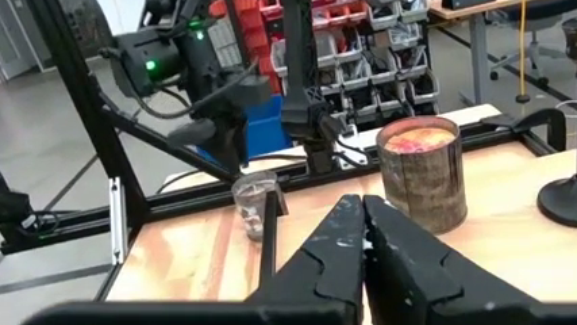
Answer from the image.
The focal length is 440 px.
Q1. Next, the distance between the surface at (202, 289) and the surface at (457, 48).
A1. 154.4 inches.

Q2. Next, the distance between the surface at (214, 146) and the surface at (80, 88).
A2. 11.9 inches.

Q3. Next, the distance between the surface at (374, 153) and the surface at (249, 192).
A3. 11.1 inches.

Q4. Quick one: depth of the surface at (202, 289)?
A4. 25.8 inches.

Q5. distance camera the surface at (374, 153)
A5. 33.3 inches.

Q6. I'd like the distance from the camera to the surface at (80, 88).
A6. 29.2 inches.

